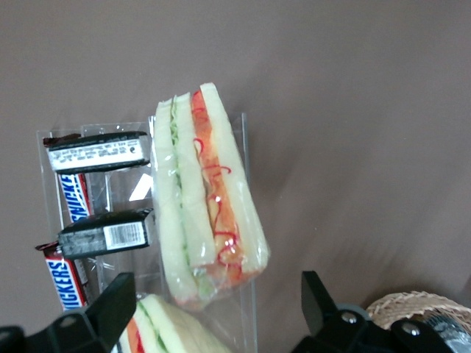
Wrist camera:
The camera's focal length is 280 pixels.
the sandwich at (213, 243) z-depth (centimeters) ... 15.4
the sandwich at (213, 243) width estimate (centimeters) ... 5.7
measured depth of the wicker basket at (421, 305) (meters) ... 0.350
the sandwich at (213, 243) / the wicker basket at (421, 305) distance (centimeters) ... 33.6
